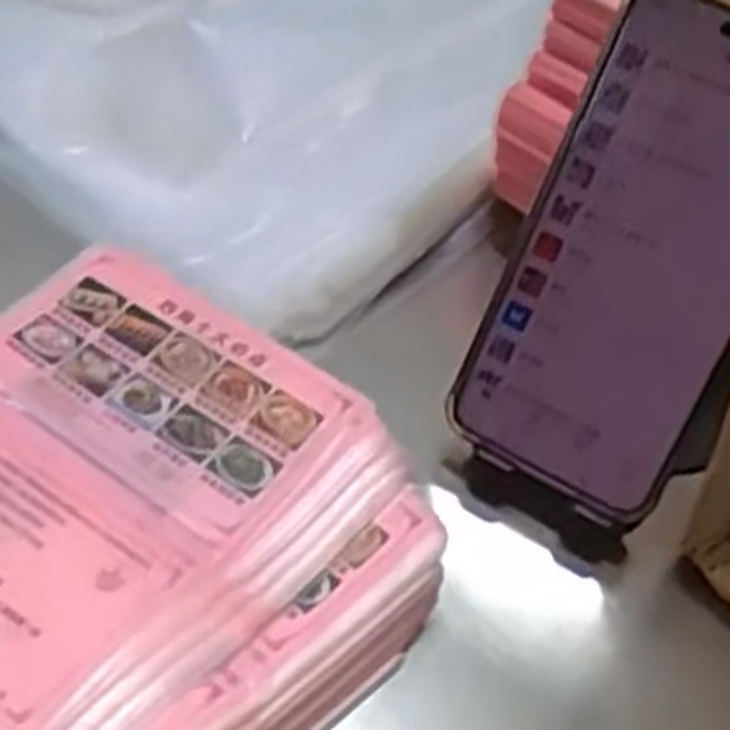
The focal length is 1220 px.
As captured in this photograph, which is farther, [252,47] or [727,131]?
[252,47]

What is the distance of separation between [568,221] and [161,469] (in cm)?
15.2

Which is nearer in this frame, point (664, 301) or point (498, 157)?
point (664, 301)

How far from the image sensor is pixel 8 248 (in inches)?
22.69

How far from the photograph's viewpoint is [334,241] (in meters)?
0.485

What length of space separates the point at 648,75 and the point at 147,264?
0.179 metres

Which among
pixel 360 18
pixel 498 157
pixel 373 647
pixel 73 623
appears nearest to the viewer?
pixel 73 623

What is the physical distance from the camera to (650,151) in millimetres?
384

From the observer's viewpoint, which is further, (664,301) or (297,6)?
(297,6)

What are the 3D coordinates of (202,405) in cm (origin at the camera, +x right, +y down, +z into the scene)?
(-5.3, 1.3, 39.4)

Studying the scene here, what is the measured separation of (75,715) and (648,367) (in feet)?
0.685

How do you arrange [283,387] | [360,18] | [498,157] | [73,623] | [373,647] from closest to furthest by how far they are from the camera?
[73,623] < [373,647] < [283,387] < [498,157] < [360,18]

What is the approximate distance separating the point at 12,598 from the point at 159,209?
9.54 inches

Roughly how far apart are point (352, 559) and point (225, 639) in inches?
1.92

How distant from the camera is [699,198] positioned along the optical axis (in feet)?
1.268

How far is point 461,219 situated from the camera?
514 mm

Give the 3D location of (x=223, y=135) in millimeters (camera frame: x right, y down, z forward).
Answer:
(-62, -100, 534)

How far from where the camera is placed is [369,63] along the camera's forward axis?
581mm

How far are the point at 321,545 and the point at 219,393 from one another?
0.209ft

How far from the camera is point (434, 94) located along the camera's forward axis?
57.5 centimetres

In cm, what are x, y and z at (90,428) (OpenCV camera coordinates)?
(-8.7, 2.0, 38.4)

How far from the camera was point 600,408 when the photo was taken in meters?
0.406

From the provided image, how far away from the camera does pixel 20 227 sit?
55.6 centimetres
